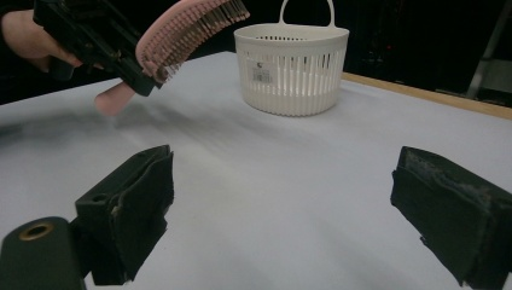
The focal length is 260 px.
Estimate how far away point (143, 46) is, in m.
0.236
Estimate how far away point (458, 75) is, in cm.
144.3
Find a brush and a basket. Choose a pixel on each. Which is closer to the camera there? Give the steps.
Brush: pixel (181, 30), depth ≈ 23.2 cm
Basket: pixel (292, 67), depth ≈ 31.9 cm
Comparison: 23.2 < 31.9
Closer to the camera: brush
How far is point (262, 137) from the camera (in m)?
0.322
